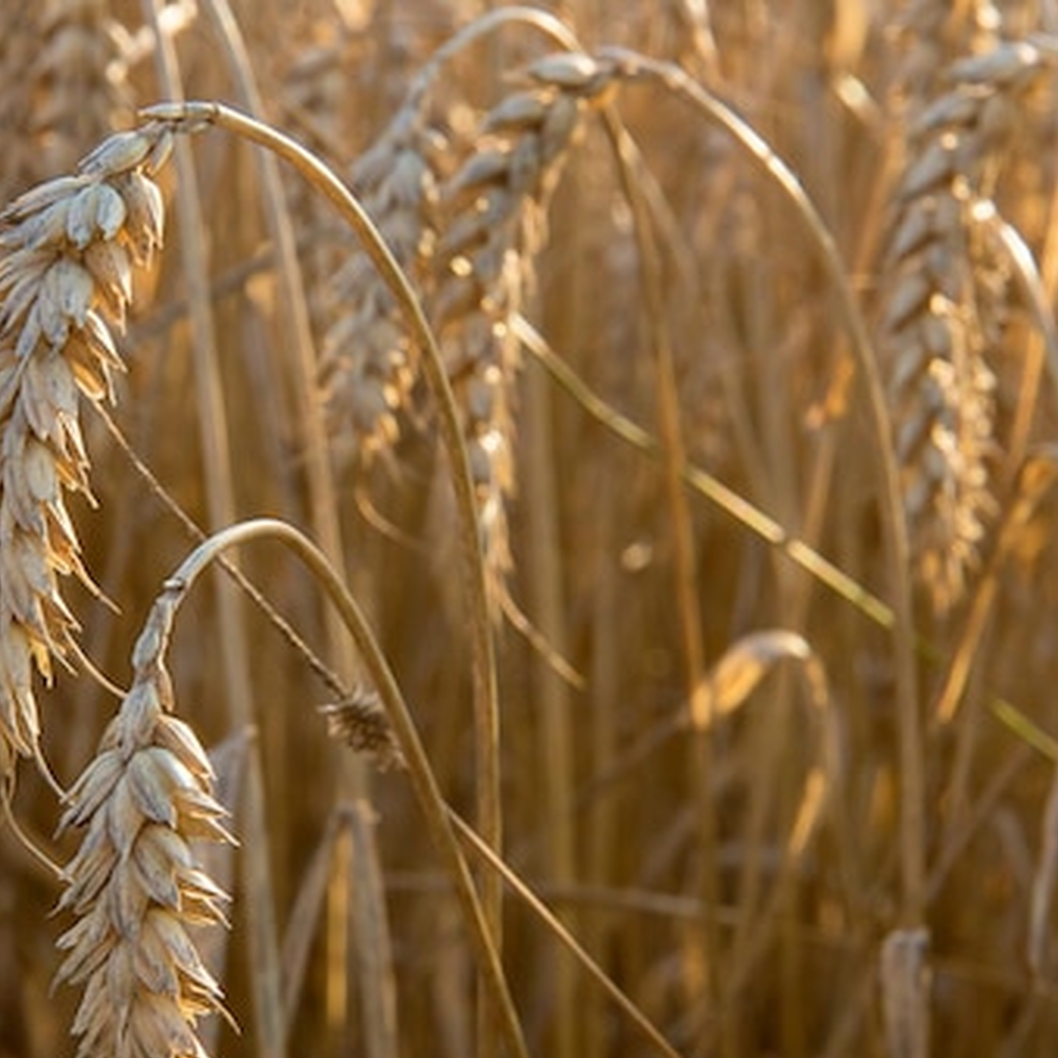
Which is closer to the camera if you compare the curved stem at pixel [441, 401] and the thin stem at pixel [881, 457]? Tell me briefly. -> The nearer one is the curved stem.
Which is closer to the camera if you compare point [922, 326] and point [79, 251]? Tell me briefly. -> The nearer one is point [79, 251].
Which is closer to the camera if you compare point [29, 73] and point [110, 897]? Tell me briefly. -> The nearer one is point [110, 897].
